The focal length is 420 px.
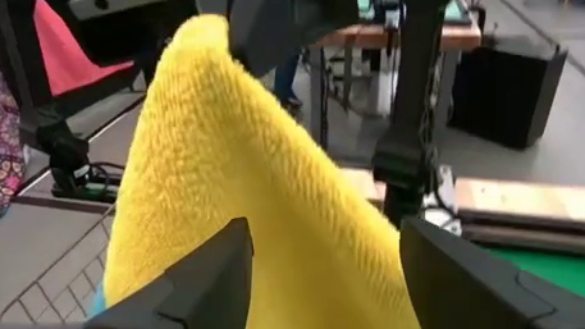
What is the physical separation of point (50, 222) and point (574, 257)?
2.334 meters

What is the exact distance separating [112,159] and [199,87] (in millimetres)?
2867

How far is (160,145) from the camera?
118mm

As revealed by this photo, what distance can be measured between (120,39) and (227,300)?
158 mm

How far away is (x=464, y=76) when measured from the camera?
2.794 meters

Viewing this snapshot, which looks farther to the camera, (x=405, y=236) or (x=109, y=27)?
(x=109, y=27)

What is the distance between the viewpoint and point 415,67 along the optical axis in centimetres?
53.9

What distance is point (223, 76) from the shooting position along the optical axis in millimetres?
113

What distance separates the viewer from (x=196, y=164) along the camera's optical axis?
0.119 metres

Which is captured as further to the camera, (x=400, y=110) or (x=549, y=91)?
(x=549, y=91)

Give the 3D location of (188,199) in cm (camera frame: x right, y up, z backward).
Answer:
(-3.1, -1.0, -12.2)

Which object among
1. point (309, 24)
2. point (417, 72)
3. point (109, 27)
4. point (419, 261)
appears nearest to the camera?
point (419, 261)

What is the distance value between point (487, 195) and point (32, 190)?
2.614 metres

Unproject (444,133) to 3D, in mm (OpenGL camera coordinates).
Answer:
(1043, 210, -2859)

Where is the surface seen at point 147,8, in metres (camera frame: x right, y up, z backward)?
(-0.066, 0.072, -0.189)

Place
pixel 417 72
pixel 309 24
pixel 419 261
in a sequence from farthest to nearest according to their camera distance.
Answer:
pixel 417 72
pixel 309 24
pixel 419 261

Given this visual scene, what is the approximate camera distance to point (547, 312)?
2.33 inches

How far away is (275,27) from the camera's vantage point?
13.0 cm

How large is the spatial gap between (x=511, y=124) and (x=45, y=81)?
8.670ft

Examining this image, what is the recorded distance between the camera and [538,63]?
240.0 centimetres

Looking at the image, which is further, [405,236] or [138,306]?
[405,236]

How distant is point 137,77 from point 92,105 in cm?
62.2

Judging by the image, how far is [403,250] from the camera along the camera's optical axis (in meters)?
0.102
